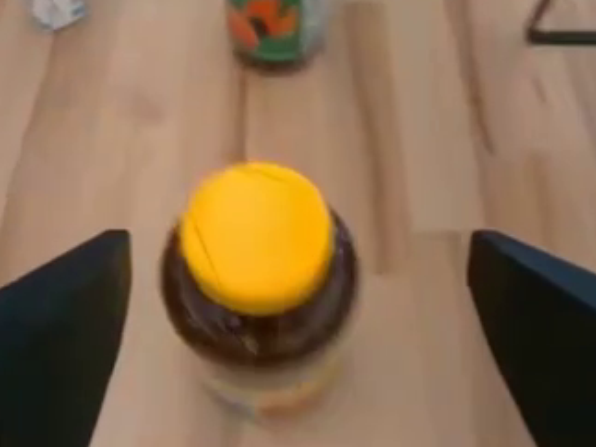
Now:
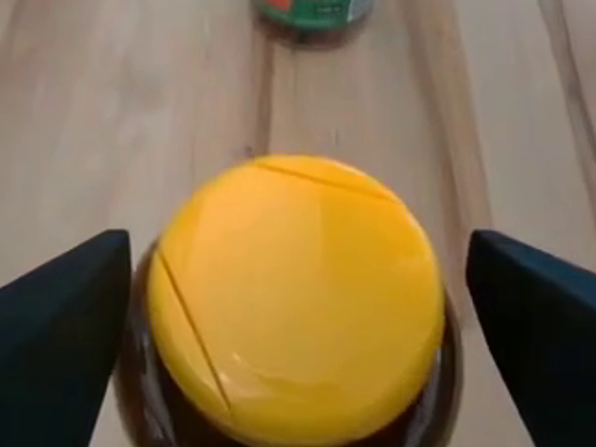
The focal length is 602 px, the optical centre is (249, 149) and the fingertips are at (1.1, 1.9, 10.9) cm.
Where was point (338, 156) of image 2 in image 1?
[289, 161]
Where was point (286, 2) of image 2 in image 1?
[254, 43]
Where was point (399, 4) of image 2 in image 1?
[345, 36]
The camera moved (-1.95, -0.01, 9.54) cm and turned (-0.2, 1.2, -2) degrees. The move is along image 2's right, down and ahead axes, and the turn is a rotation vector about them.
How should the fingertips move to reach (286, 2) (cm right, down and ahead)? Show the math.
Match in image 1: (254, 43)
Lens distortion: small
With the camera's turn undone = (254, 43) rotated by (0.2, -1.2, 2) degrees = (245, 41)
Parallax in x = 245 - 286 = -41 px
Pixels from centre = 245 - 249 = -4 px
Depth = (focal length · move right - pixels from centre · move ahead) / parallax = (602 · (-1.95) - (-4) · 9.54) / (-41) = (-1173.9 - (-38.16)) / (-41) = -1135.74 / (-41) = 27.7 cm
Right of the camera = (x - centre x) · depth / focal length = (286 - 249) · 27.7 / 602 = 1.7 cm
Down from the camera = (y - centre y) · depth / focal length = (2 - 149) · 27.7 / 602 = -6.8 cm
From the fingertips = (right, down, depth) - fingertips = (1.7, -6.8, 27.7) - (1.1, 1.9, 10.9) = (0.6, -8.7, 16.8) cm
Between the fingers? no
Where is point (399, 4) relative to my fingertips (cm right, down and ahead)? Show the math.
Match in image 1: (345, 36)
Lens distortion: small
With the camera's turn undone = (345, 36) rotated by (0.2, -1.2, 2) degrees = (336, 37)
Parallax in x = 336 - 399 = -63 px
Pixels from centre = 336 - 249 = 87 px
Depth = (focal length · move right - pixels from centre · move ahead) / parallax = (602 · (-1.95) - 87 · 9.54) / (-63) = (-1173.9 - 829.98) / (-63) = -2003.88 / (-63) = 31.8 cm
Right of the camera = (x - centre x) · depth / focal length = (399 - 249) · 31.8 / 602 = 7.9 cm
Down from the camera = (y - centre y) · depth / focal length = (4 - 149) · 31.8 / 602 = -7.7 cm
From the fingertips = (right, down, depth) - fingertips = (7.9, -7.7, 31.8) - (1.1, 1.9, 10.9) = (6.8, -9.6, 20.9) cm
Between the fingers? no
